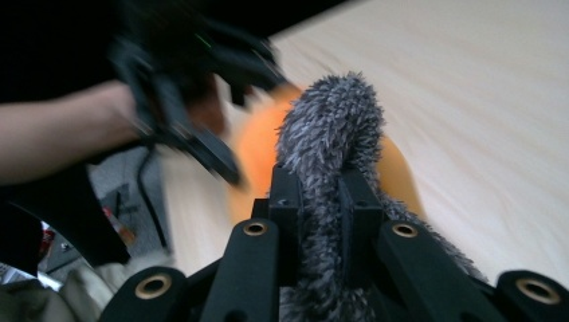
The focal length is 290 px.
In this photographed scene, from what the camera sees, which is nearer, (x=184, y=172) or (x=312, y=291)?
(x=312, y=291)

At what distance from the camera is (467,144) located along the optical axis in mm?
262

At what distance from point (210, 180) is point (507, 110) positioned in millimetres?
306

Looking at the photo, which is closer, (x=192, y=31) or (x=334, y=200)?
(x=334, y=200)

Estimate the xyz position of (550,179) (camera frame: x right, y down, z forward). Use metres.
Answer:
(0.201, 0.014, 0.218)

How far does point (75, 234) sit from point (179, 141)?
39.2 centimetres

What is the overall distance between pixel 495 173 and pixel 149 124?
260mm

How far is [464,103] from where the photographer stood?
298 mm

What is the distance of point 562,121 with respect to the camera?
0.251 meters

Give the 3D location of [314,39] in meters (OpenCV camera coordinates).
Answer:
(0.053, -0.211, 0.505)

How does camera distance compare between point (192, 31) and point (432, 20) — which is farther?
point (432, 20)

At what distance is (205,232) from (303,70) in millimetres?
281

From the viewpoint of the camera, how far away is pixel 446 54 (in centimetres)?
36.9

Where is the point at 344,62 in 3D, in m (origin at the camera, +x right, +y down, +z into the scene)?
(0.087, -0.143, 0.422)

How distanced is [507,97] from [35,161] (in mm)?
491

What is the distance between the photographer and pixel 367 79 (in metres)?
0.376

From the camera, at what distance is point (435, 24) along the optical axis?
1.404ft

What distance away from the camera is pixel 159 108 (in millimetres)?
190

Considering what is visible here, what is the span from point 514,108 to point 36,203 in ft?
1.877

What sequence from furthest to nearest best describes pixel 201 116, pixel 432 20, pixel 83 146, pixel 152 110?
pixel 432 20
pixel 83 146
pixel 201 116
pixel 152 110

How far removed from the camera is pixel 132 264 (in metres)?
0.412

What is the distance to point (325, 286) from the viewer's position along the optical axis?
0.075 meters

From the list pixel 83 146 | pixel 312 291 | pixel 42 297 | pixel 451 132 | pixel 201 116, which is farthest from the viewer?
pixel 42 297
